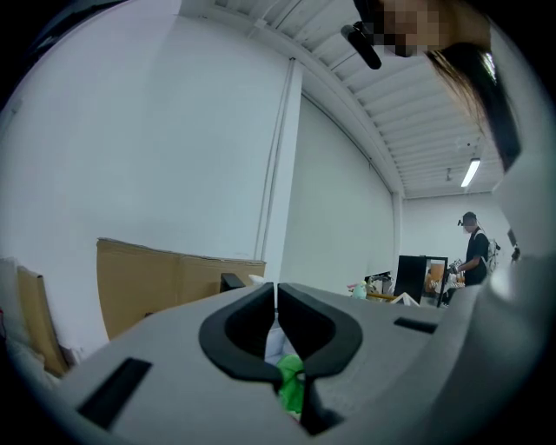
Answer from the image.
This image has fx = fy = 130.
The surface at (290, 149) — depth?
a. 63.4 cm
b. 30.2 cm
a

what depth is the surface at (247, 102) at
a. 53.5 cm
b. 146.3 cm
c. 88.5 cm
a

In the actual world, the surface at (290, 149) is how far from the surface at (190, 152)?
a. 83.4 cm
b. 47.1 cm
b

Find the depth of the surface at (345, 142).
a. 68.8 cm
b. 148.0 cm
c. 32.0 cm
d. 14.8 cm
b

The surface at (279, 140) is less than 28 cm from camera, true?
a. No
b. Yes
a

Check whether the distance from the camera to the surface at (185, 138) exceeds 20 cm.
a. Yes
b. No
a

